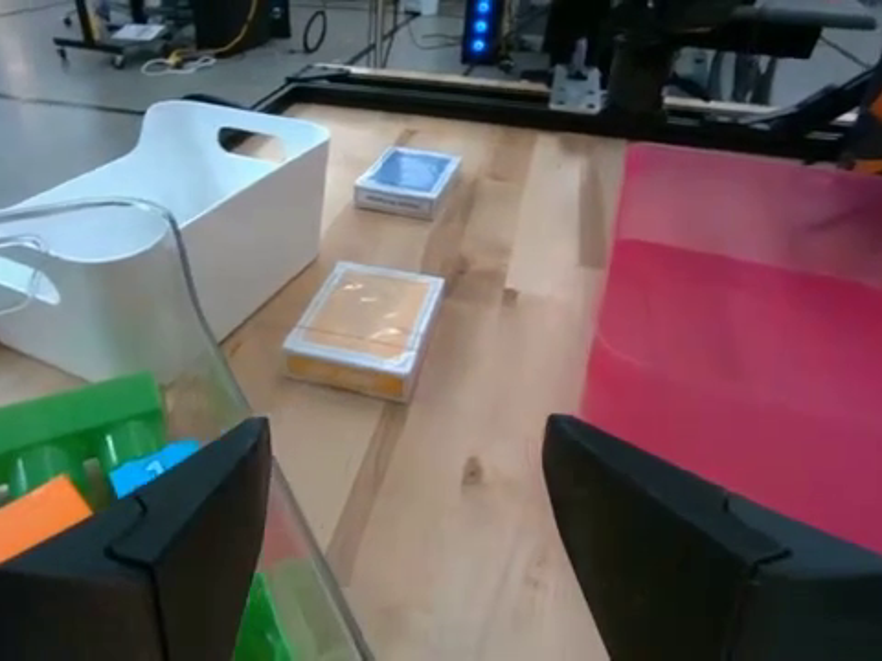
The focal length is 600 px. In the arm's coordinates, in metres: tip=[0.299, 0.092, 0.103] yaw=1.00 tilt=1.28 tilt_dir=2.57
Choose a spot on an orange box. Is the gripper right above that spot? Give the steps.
Orange box: pixel (48, 511)
Spot straight below the gripper: below the picture
Gap right in the picture: about -0.112 m
Gap up in the picture: about 0.045 m
Picture right, in the arm's axes = (cos(yaw), sin(yaw)) = (cos(1.00), sin(1.00)) = (0.540, 0.841)
Picture up, in the arm's axes = (-sin(yaw), cos(yaw)) = (-0.841, 0.540)
Move = gap right * picture right + gap up * picture up = -0.112 * (0.540, 0.841) + 0.045 * (-0.841, 0.540) = (-0.098, -0.070) m
New position = tip + move = (0.299, 0.092) + (-0.098, -0.070) = (0.201, 0.022) m
Distance to move = sqrt((-0.098)^2 + (-0.070)^2) = 0.120 m
Lined up (within 0.02 m)? 0.120 >= 0.02, so no
